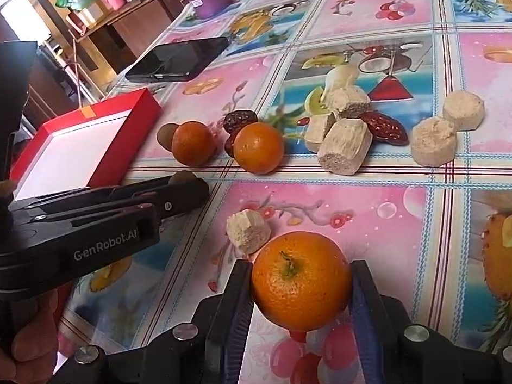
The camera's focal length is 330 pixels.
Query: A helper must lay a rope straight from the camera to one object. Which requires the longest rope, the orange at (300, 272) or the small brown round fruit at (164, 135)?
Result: the small brown round fruit
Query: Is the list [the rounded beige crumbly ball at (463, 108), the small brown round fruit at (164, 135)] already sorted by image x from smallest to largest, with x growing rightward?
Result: no
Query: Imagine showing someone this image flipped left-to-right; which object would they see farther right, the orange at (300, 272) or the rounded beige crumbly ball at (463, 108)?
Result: the orange
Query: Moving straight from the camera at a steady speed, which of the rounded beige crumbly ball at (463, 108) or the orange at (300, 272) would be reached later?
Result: the rounded beige crumbly ball
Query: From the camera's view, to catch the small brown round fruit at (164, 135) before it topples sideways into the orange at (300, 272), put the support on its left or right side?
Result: right
